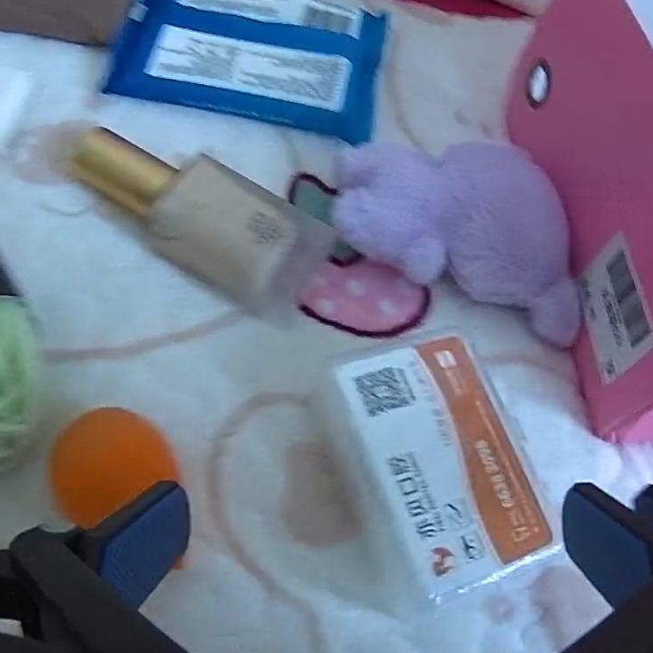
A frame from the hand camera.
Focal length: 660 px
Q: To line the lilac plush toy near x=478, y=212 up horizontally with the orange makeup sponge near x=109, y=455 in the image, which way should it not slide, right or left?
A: Right.
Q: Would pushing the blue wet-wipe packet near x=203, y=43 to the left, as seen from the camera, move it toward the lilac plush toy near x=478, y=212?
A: No.
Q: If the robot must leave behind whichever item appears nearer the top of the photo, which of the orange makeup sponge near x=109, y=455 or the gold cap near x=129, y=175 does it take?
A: The orange makeup sponge.
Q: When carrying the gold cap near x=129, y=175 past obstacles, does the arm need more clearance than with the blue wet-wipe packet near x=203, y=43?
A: No.
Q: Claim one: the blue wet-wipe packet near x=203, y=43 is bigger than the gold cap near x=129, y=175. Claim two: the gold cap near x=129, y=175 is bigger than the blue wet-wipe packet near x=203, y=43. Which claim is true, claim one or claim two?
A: Claim one.
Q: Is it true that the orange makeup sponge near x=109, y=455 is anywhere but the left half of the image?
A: No.
